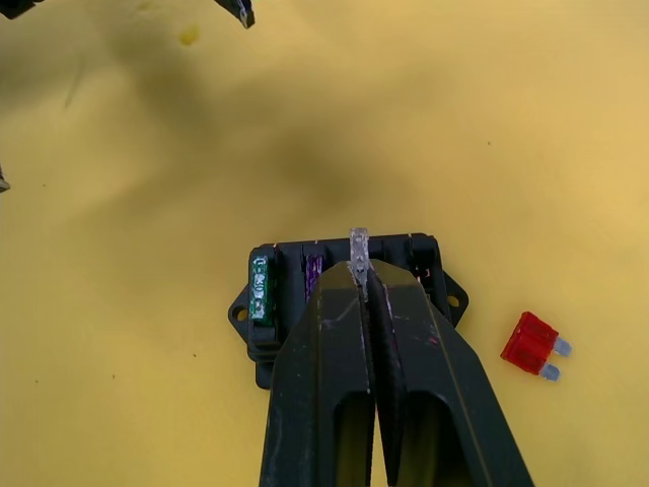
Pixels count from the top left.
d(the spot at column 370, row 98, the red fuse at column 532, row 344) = 4.7 in
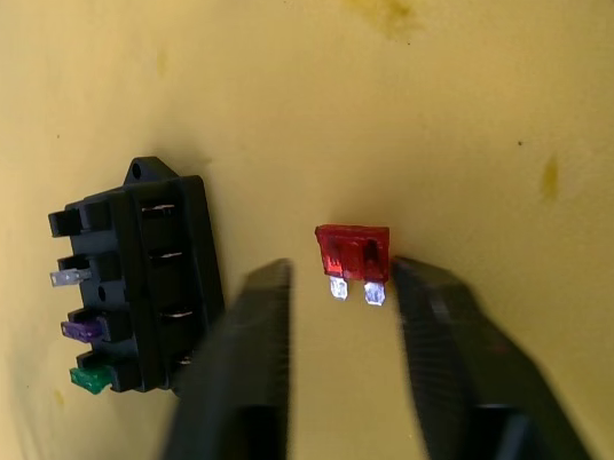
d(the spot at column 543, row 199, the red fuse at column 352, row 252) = 1.6 in
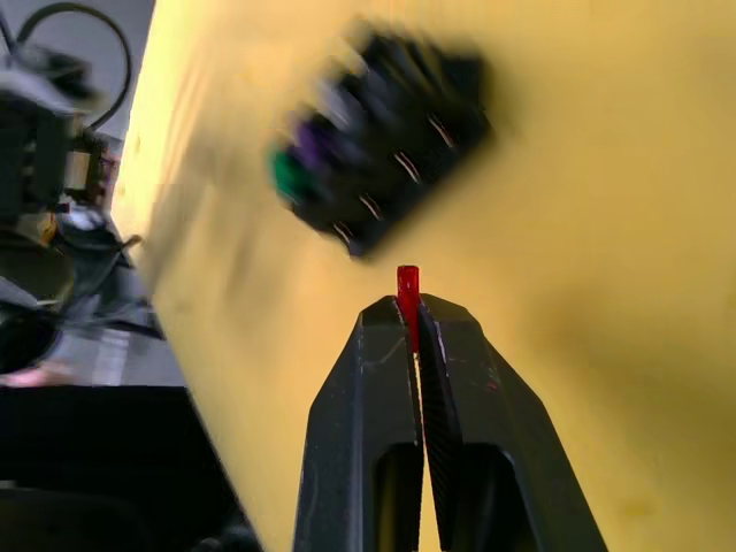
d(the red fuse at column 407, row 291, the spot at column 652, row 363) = 2.1 in
